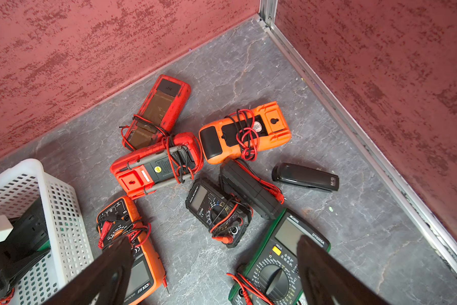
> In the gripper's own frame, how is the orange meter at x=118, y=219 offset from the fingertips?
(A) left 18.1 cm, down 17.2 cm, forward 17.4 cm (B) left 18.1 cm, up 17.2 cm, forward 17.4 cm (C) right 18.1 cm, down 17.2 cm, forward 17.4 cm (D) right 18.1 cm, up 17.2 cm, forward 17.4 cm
(A) left 18.1 cm, down 17.2 cm, forward 17.4 cm
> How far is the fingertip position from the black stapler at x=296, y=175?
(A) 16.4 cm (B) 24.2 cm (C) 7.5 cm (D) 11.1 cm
(B) 24.2 cm
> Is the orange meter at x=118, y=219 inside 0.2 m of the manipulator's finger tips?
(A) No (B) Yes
(A) No
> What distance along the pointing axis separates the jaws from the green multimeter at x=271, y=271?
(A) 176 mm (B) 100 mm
(B) 100 mm
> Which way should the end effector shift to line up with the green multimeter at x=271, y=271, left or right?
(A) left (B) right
(B) right
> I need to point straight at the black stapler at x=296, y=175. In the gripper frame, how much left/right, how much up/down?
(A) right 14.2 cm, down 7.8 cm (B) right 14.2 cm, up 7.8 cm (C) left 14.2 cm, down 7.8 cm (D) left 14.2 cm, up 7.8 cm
(A) right 14.2 cm, down 7.8 cm
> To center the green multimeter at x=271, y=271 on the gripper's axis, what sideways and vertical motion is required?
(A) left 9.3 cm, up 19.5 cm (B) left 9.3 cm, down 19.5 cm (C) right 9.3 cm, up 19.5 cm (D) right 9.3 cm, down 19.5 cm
(D) right 9.3 cm, down 19.5 cm
